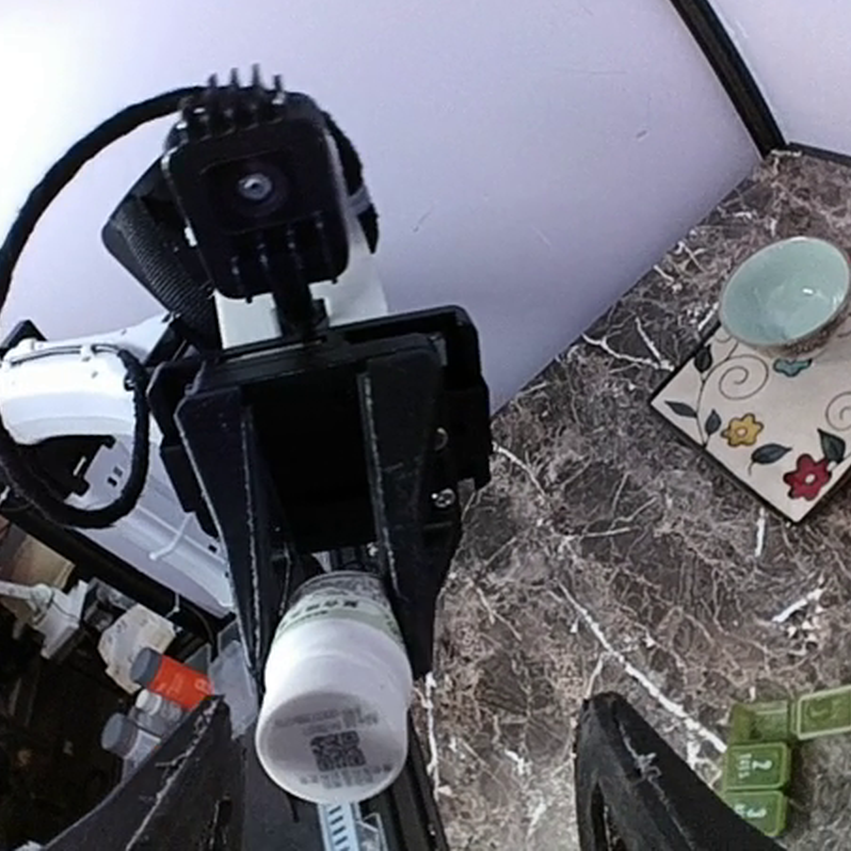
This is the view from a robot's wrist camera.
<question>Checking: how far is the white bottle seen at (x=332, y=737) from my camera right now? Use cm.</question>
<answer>9.6 cm</answer>
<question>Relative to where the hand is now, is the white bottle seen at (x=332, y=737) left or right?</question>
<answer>Left</answer>
